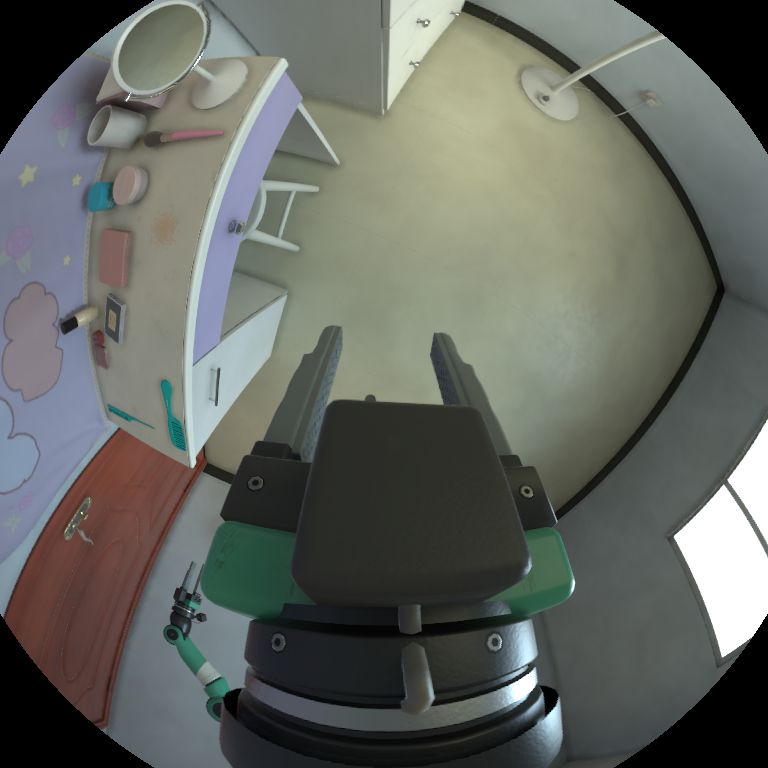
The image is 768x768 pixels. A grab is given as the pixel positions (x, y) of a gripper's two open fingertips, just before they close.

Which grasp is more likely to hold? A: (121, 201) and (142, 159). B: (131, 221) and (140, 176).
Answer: A

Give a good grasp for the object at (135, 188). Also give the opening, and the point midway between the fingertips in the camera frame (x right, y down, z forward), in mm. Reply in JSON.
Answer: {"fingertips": [[129, 208], [141, 161]], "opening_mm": 90, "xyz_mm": [-437, -349, 230]}

